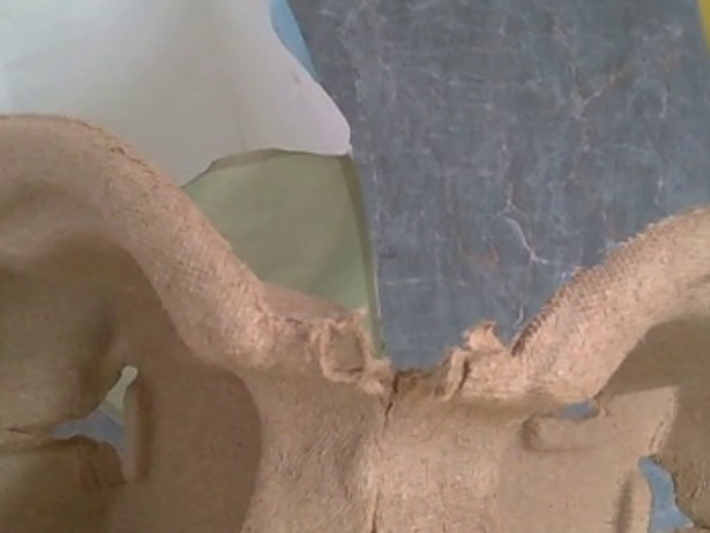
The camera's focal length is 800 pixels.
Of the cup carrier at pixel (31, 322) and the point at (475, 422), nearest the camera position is the point at (475, 422).
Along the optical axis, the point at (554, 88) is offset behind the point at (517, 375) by 49.1 centimetres.
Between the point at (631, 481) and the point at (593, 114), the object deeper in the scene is the point at (593, 114).
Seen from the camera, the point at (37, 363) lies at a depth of 11.1 centimetres.
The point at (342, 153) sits 22.4 centimetres from the camera.
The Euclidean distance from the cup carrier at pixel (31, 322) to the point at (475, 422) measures 6.6 centimetres.
